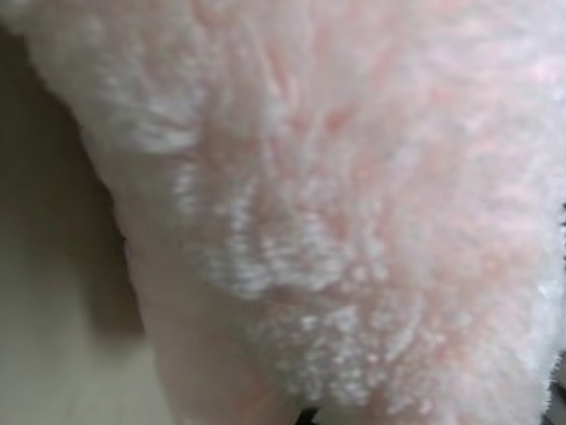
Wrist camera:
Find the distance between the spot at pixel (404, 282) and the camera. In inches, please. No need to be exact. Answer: 2 in
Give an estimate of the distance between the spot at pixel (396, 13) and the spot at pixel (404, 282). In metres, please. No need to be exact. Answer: 0.02 m
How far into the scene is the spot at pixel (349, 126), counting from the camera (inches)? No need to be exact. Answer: 2 in
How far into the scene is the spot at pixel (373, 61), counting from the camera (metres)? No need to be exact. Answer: 0.05 m
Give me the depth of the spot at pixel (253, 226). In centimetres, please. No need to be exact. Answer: 6 cm
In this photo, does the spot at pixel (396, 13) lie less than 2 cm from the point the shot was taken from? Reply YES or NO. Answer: NO
